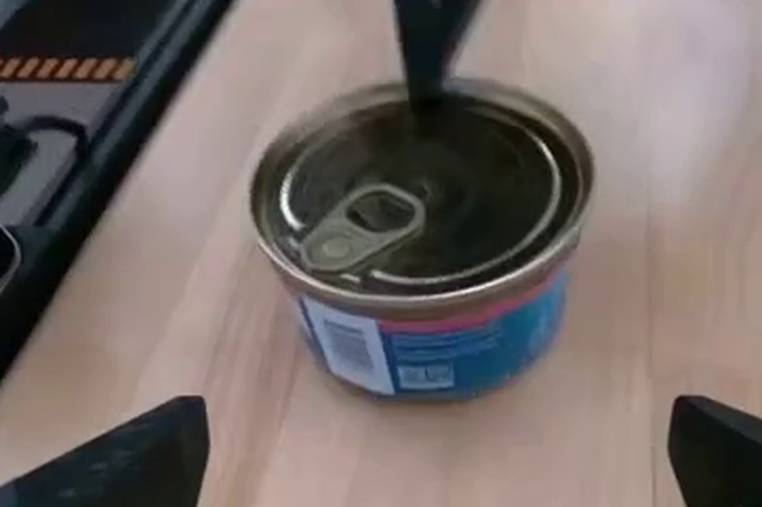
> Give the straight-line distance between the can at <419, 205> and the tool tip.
0.073 meters.
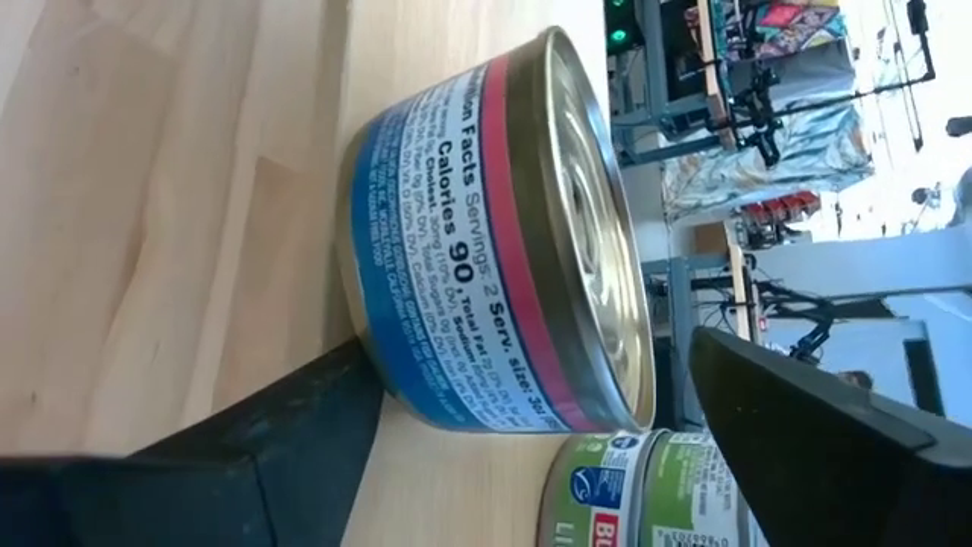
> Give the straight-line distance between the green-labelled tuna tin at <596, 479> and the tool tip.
0.082 meters.
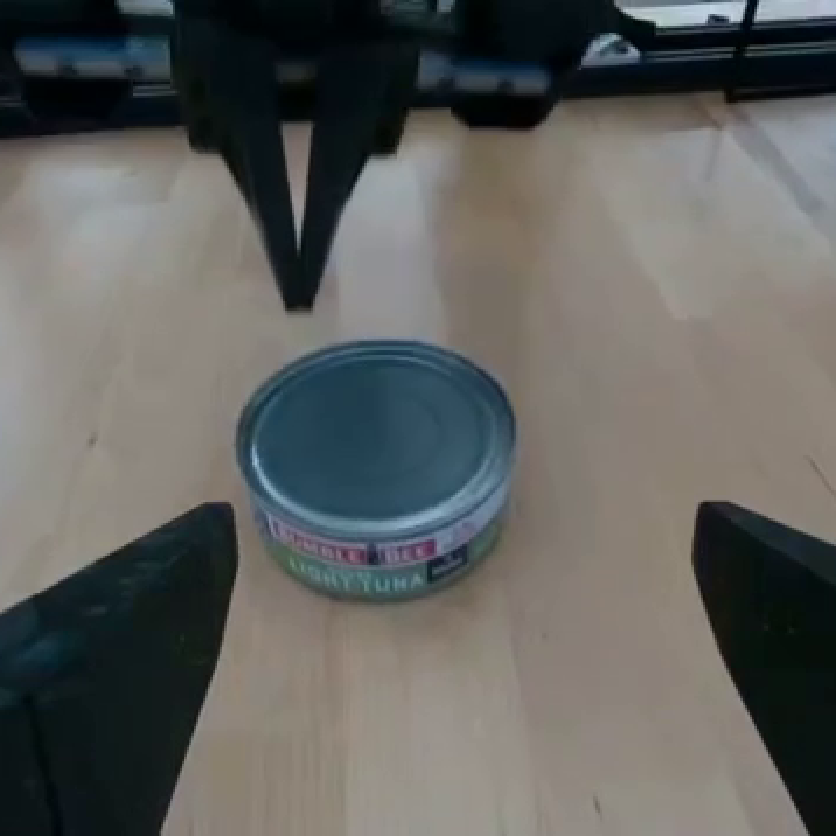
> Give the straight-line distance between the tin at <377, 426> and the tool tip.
0.126 meters.
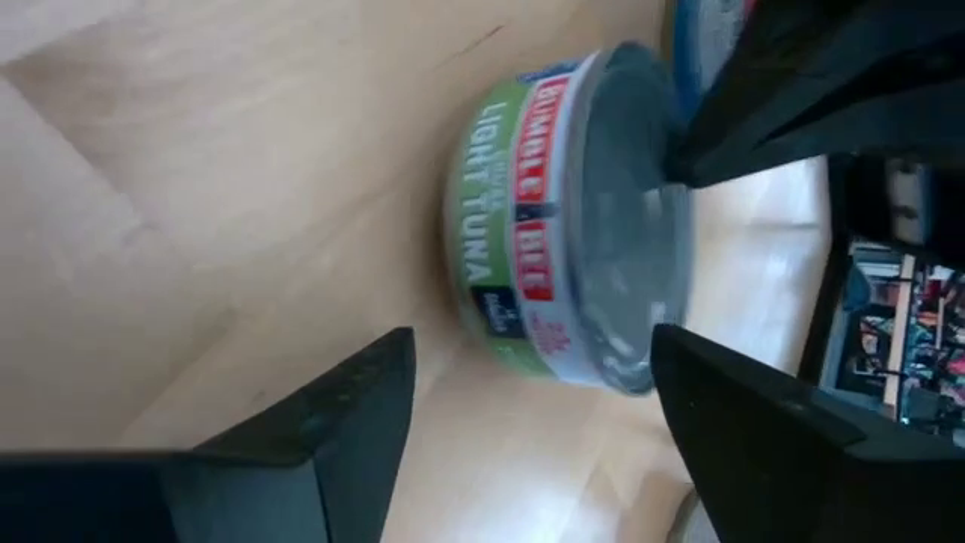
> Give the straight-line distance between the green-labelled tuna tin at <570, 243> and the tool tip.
0.026 meters.
